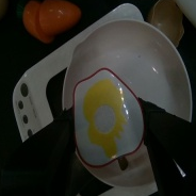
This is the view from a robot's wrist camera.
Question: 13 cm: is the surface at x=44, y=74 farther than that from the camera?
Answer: Yep

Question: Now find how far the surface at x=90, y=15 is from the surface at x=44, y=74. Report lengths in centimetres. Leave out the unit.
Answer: 8.6

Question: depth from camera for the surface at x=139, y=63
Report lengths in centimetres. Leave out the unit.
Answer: 17.7

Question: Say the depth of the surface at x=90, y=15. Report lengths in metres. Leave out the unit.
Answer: 0.228

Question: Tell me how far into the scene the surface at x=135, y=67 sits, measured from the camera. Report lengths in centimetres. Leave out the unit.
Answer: 17.8

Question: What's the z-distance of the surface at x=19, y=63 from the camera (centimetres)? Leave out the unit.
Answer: 25.1

